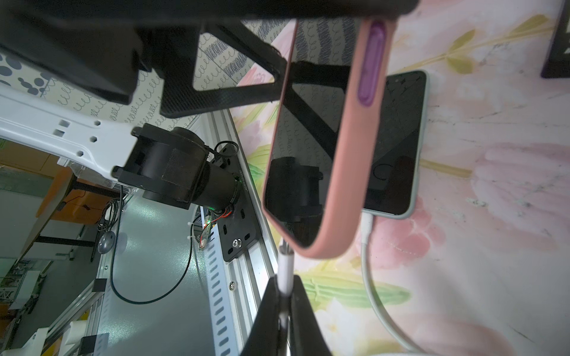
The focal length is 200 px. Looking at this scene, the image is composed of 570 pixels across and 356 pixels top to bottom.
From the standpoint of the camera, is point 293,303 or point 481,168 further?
point 481,168

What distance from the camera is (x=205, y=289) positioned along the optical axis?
0.302m

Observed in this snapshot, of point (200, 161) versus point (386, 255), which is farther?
point (200, 161)

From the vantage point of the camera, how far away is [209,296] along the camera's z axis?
0.292 m

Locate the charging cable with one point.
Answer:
[285,268]

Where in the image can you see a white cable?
(365,263)

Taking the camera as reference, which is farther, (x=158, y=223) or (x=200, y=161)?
(x=158, y=223)

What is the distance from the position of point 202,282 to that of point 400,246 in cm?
28.2

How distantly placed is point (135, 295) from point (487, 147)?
59.2 cm

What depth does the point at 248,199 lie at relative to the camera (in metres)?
0.309

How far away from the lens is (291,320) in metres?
0.071

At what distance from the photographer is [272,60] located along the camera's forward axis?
0.119 meters

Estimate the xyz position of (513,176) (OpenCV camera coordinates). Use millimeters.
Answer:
(175, 2, 151)

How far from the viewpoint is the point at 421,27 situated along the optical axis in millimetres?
242

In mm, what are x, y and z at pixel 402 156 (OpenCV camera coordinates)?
(118, -16, 195)

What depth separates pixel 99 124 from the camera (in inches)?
8.43

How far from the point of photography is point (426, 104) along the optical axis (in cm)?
20.2

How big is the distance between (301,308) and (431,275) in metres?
0.145

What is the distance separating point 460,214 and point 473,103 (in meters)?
0.098
